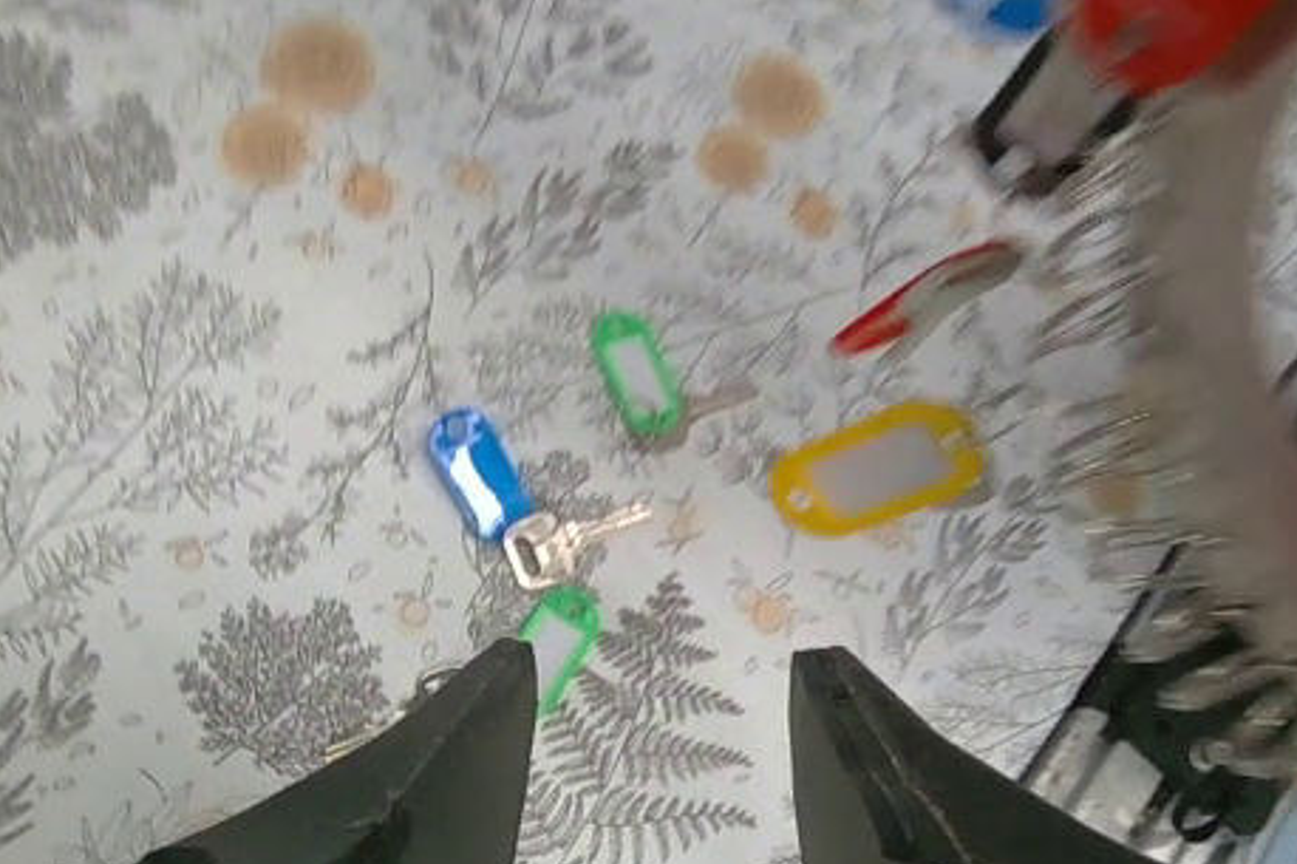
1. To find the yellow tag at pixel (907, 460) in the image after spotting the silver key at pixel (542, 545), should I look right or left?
right
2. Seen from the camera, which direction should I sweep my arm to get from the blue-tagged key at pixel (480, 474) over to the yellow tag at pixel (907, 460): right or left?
right
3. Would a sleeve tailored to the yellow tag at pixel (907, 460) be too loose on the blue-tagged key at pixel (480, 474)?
yes
